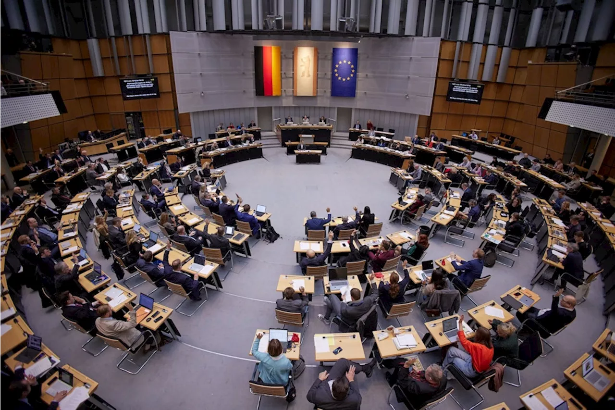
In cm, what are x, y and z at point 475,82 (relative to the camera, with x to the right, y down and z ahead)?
(1046, -761, 1945)

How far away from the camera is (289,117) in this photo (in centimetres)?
2341

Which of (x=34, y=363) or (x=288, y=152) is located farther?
(x=288, y=152)

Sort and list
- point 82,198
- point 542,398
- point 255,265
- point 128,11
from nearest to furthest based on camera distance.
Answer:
point 542,398, point 255,265, point 82,198, point 128,11

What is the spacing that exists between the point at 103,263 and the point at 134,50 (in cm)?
1575

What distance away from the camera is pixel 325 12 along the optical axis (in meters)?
17.6

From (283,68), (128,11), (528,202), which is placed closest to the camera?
(528,202)

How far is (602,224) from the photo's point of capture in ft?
31.6

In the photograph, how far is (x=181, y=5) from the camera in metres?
18.1

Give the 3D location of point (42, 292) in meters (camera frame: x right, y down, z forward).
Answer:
(-5.79, 1.92, 6.85)

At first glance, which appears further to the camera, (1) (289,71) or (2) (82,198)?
(1) (289,71)

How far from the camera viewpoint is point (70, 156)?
16.3 m

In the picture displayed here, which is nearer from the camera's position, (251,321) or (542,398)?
(542,398)

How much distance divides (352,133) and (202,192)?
13299 mm

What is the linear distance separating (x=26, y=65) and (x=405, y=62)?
68.5ft

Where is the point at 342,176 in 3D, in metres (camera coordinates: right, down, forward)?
(1.83, -1.49, 16.19)

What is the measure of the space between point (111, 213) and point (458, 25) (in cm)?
2126

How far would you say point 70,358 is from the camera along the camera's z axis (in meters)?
6.07

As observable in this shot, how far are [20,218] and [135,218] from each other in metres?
3.32

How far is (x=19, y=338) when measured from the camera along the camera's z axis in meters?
5.41

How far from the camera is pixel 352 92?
73.5 ft

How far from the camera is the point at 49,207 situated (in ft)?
37.0

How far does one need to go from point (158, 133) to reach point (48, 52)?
6666mm
